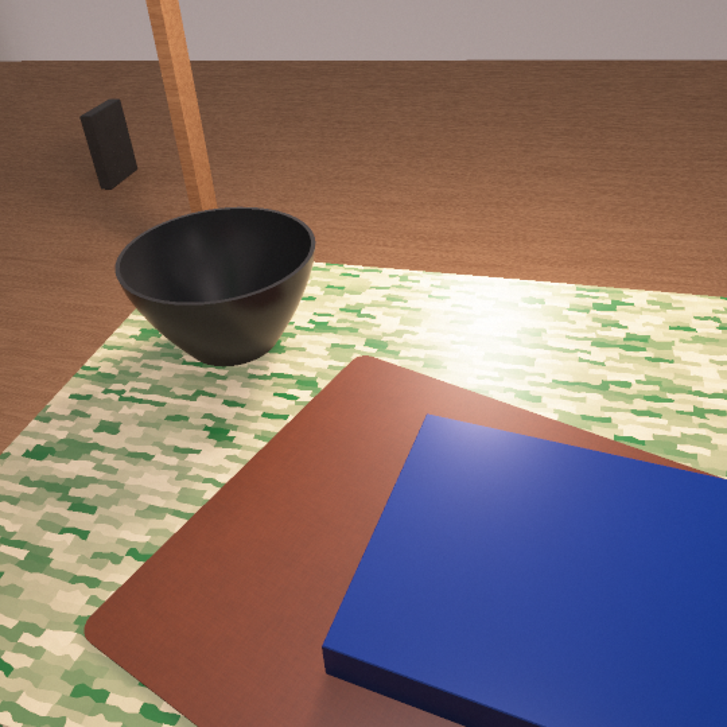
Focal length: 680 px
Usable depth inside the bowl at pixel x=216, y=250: 11.7 cm
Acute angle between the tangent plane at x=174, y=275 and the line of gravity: 26°
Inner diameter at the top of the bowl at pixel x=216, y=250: 21.4 cm
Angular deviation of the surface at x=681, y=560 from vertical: 90°
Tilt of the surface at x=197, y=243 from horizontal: 70°
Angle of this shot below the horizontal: 38°
